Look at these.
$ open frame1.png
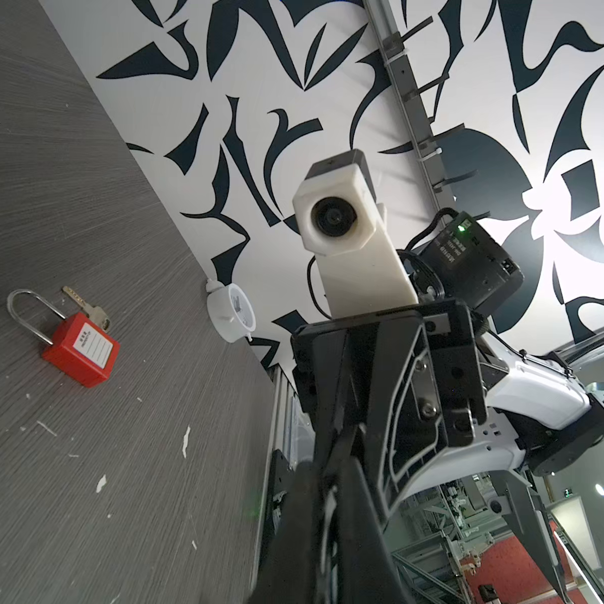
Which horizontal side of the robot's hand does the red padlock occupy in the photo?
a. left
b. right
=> a. left
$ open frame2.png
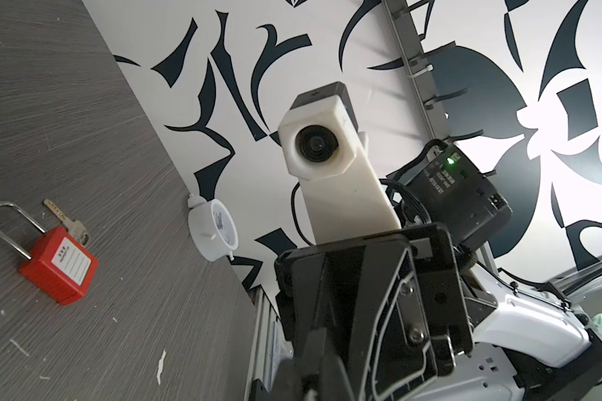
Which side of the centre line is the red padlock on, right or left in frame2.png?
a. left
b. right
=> a. left
